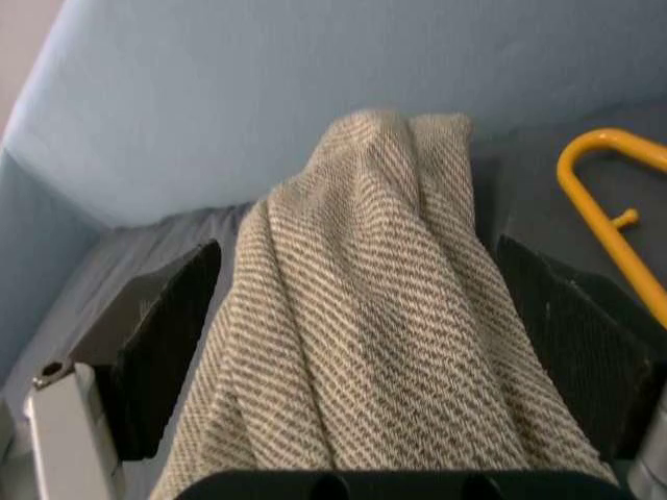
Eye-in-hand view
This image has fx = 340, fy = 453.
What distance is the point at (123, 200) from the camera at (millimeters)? 940 millimeters
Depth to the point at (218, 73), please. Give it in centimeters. 49 centimeters
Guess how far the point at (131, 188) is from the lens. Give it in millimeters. 869 millimeters
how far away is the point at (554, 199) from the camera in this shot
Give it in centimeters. 27 centimeters
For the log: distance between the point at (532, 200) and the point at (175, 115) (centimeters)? 56 centimeters
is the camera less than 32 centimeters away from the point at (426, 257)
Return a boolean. true
